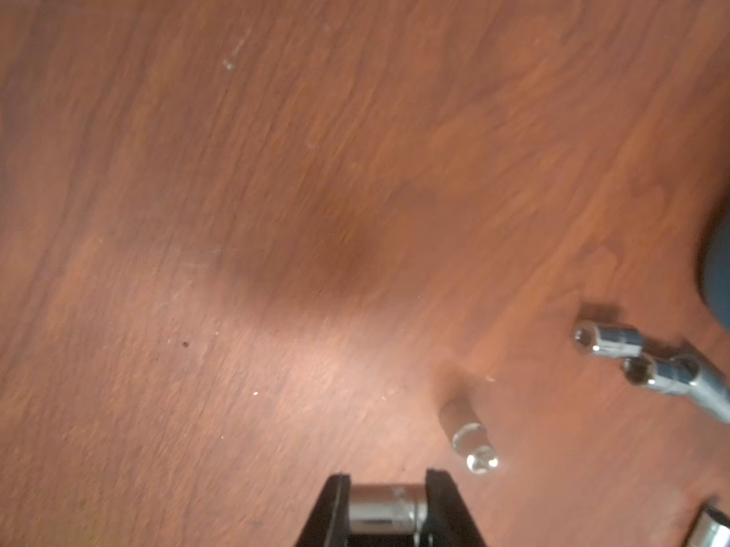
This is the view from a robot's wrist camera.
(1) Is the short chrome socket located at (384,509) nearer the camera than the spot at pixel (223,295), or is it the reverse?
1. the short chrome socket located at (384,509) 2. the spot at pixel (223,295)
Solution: 1
